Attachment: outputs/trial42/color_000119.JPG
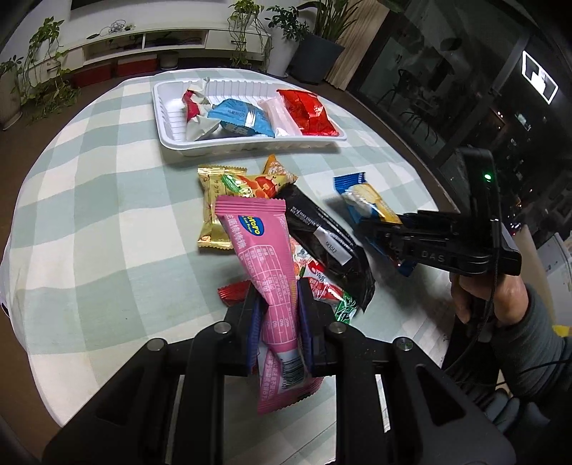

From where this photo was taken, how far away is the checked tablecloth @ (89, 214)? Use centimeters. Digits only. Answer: 15.7
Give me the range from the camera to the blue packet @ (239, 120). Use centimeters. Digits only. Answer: 23.8
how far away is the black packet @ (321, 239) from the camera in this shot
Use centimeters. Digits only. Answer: 20.3
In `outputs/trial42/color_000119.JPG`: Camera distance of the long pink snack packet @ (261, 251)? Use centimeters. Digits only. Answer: 10.8
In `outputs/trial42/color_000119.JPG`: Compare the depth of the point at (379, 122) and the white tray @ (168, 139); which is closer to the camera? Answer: white tray @ (168, 139)
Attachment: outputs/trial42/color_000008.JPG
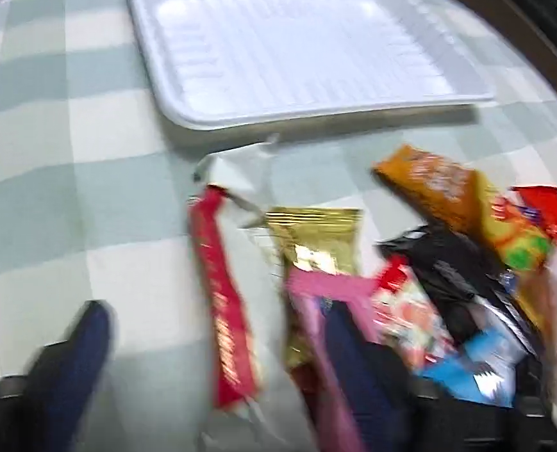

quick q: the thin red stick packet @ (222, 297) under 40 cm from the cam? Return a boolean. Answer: true
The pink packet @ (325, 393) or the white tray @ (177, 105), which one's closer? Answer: pink packet
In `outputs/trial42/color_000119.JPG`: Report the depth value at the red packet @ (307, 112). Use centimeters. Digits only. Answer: 31.7
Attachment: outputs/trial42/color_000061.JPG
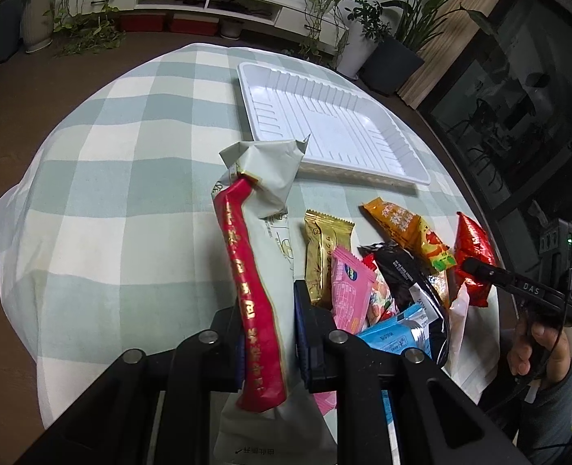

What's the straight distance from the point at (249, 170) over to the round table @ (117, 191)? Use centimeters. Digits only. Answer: 13.4
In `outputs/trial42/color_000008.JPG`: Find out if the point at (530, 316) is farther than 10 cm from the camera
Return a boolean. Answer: true
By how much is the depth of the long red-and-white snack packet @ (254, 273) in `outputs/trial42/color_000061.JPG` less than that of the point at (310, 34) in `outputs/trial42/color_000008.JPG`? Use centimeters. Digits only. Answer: 21.5
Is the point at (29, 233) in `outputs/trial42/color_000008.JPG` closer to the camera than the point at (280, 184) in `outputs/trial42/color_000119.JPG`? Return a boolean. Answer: true
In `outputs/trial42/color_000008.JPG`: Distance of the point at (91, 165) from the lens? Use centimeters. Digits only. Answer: 20.0
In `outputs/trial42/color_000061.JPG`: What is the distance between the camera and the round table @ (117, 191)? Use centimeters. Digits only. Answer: 16.8
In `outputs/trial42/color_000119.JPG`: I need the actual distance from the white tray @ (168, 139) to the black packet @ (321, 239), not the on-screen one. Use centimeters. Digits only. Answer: 18.9
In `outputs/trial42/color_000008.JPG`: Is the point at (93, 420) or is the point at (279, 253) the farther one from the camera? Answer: point at (279, 253)
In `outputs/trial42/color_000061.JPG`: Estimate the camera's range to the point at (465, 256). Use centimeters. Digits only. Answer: 25.1
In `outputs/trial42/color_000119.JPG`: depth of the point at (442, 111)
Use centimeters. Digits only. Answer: 170.2
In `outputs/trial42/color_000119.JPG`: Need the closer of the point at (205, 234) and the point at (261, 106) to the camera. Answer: point at (205, 234)
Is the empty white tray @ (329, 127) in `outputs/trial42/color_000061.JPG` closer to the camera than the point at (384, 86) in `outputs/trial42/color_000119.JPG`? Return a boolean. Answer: true
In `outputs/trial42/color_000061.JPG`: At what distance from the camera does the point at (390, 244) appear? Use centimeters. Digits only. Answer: 25.8
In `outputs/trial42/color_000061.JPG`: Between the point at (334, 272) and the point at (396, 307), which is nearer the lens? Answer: point at (334, 272)
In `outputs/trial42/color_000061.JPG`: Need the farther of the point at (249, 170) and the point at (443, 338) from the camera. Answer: point at (443, 338)
